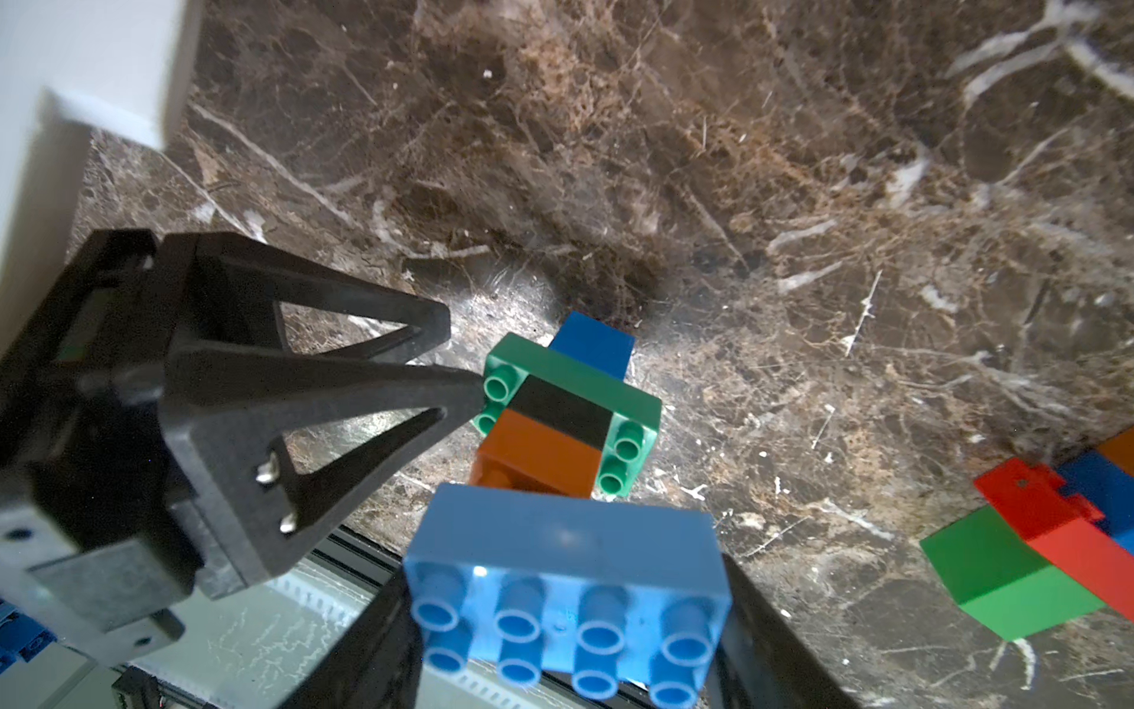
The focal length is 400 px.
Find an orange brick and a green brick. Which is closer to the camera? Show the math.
Orange brick: pixel (529, 459), depth ~ 10.4 cm
Green brick: pixel (1006, 584), depth ~ 16.7 cm
Depths: 10.4 < 16.7
Answer: orange brick
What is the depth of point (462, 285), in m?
0.191
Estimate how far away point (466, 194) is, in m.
0.172
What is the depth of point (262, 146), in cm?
18.0
